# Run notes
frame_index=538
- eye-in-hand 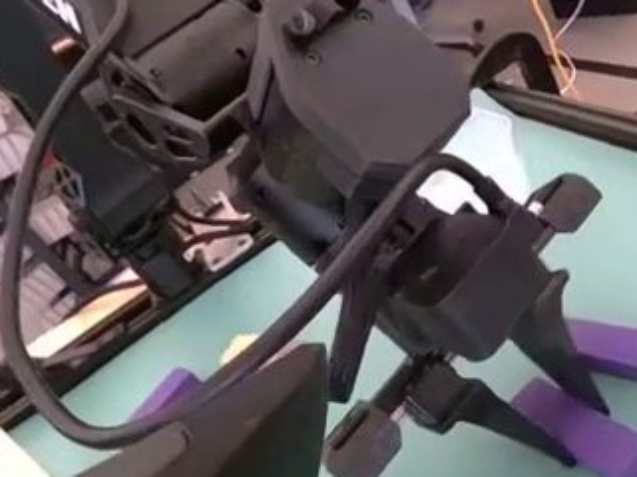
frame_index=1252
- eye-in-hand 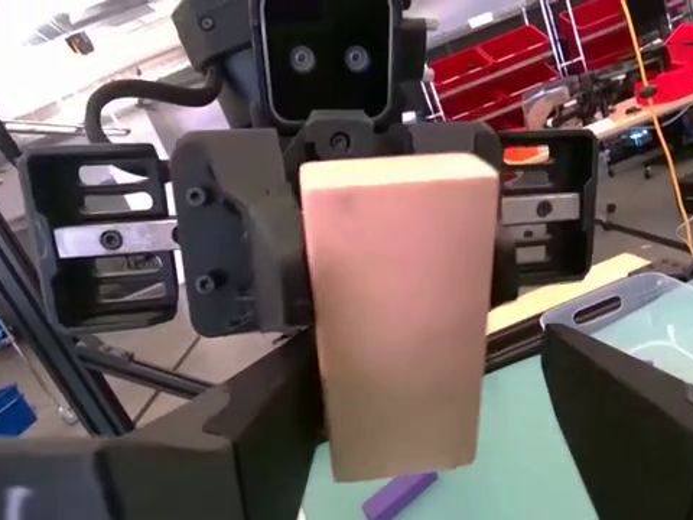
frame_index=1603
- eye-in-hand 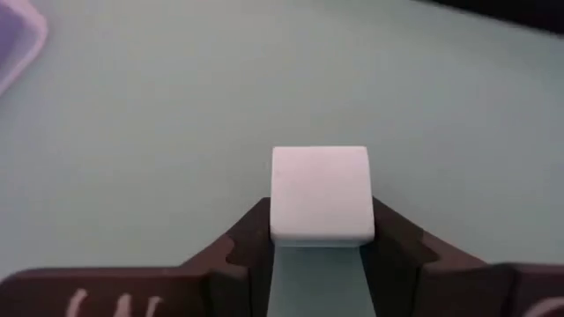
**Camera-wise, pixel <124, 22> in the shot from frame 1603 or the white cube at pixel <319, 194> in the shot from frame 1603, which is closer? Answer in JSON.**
{"result": "white cube at pixel <319, 194> in the shot from frame 1603"}

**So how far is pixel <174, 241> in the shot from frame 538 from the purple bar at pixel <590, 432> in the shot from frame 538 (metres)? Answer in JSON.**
{"result_m": 0.460}

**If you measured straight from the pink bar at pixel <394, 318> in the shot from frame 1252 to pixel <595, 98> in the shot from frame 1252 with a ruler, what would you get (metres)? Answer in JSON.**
{"result_m": 2.700}

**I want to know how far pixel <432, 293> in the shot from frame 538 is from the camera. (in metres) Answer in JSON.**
{"result_m": 0.245}

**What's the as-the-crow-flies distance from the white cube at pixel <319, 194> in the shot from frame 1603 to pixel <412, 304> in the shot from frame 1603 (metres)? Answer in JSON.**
{"result_m": 0.035}

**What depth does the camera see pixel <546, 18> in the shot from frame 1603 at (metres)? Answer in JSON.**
{"result_m": 0.109}

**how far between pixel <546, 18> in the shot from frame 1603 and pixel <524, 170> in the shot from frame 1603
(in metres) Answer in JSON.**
{"result_m": 0.062}

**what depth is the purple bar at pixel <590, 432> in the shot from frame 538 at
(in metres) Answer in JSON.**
{"result_m": 0.290}

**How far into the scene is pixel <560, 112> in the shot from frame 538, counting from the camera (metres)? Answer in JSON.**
{"result_m": 0.541}

